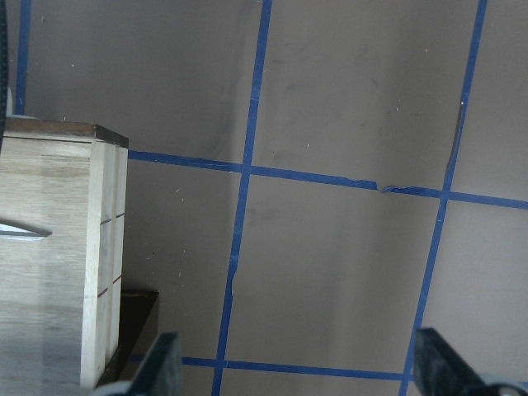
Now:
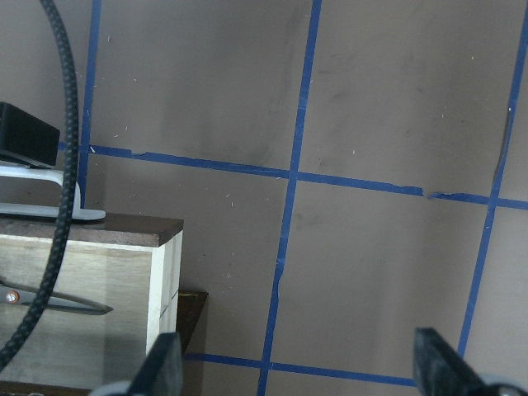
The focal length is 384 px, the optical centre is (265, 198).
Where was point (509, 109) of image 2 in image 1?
[461, 103]
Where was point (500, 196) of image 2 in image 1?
[452, 190]
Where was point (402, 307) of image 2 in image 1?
[356, 301]
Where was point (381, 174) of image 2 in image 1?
[336, 168]
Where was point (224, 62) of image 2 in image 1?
[171, 48]
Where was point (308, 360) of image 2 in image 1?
[263, 357]
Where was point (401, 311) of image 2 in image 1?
[355, 305]
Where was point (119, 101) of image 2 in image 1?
[56, 88]
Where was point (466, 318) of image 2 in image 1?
[419, 310]
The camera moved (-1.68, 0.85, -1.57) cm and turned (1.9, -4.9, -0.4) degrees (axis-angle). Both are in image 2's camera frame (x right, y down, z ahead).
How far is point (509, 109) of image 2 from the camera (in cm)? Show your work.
Same point in image 1: (461, 103)
Lens distortion: small
With the camera's turn undone = (461, 103) rotated by (-1.9, 4.9, 0.4) degrees = (503, 114)
Disparity in x = 503 - 509 = -6 px, too small to triangulate
Estimated depth ≈ 44.0 cm
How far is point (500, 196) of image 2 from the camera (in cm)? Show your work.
Same point in image 1: (452, 190)
Lens distortion: small
With the camera's turn undone = (452, 190) rotated by (-1.9, 4.9, 0.4) degrees = (494, 204)
Disparity in y = 204 - 196 = 8 px, too small to triangulate
Estimated depth ≈ 45.2 cm
